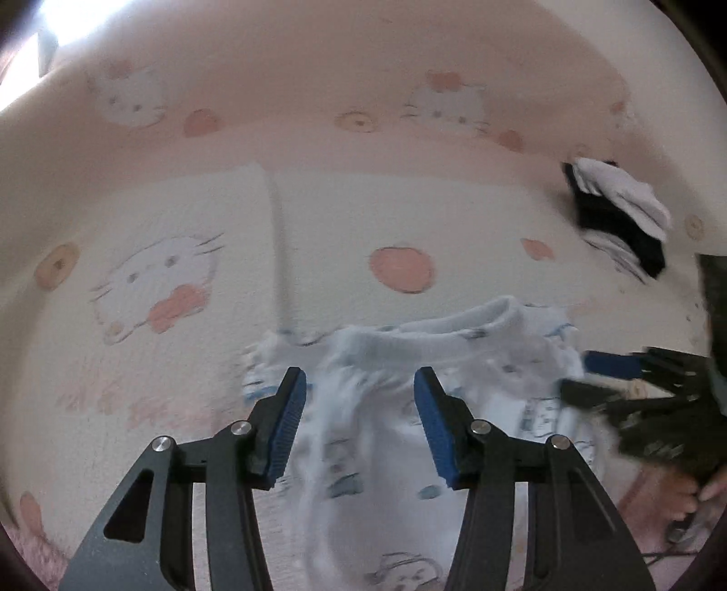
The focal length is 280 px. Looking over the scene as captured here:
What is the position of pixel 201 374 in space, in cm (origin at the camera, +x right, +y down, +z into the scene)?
(-9.5, 4.2, 14.4)

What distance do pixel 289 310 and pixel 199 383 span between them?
73mm

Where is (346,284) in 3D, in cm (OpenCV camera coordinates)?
(-1.0, -1.4, 19.1)

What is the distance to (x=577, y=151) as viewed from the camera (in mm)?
353

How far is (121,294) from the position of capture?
164mm

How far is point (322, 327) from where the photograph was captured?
172mm

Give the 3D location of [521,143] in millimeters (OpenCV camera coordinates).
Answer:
(273, -274, 360)

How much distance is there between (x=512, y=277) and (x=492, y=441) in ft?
0.611

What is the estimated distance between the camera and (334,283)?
0.626 ft

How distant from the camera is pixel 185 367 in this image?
0.145 m

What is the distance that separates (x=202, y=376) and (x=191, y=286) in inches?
2.76

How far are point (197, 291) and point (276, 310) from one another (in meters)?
0.064

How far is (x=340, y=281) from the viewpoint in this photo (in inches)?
7.58

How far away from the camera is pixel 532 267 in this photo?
0.224 meters

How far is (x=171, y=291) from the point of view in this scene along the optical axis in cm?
17.2

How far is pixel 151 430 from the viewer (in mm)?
119
